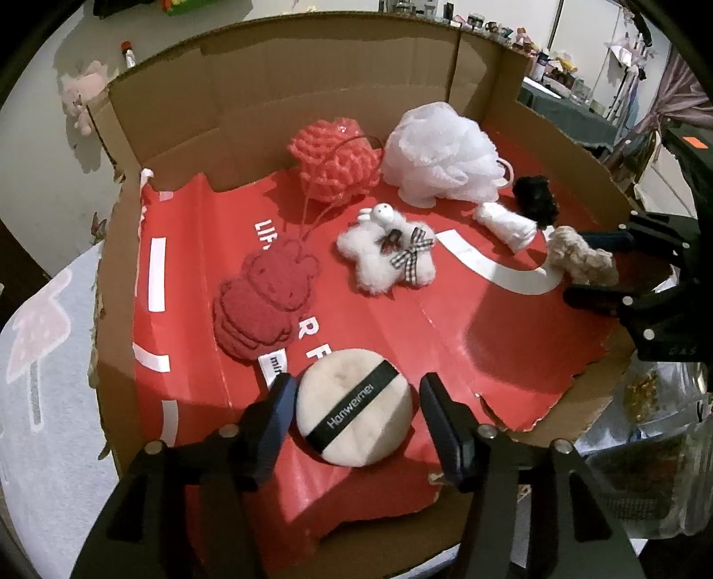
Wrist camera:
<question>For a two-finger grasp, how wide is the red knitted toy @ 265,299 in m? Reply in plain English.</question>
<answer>The red knitted toy @ 265,299: about 0.038 m.</answer>
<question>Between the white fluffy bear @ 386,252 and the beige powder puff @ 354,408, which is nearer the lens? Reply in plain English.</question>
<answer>The beige powder puff, by the look of it.</answer>
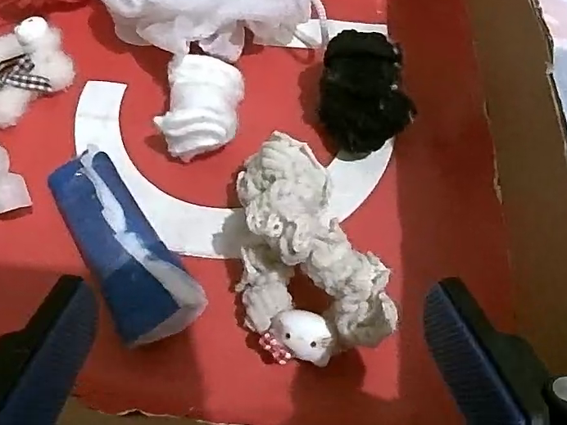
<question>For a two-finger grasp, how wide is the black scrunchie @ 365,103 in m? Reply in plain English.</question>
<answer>The black scrunchie @ 365,103: about 0.035 m.</answer>
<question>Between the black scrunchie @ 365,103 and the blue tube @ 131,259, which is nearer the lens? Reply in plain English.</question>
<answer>The blue tube, by the look of it.</answer>
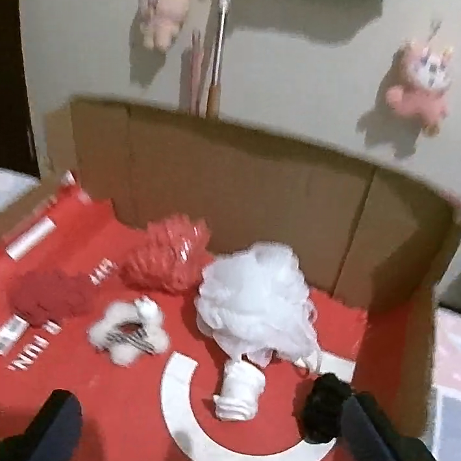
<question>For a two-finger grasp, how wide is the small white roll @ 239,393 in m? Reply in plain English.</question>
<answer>The small white roll @ 239,393: about 0.027 m.</answer>
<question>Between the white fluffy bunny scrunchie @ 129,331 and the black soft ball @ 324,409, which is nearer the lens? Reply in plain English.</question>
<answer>The black soft ball, by the look of it.</answer>
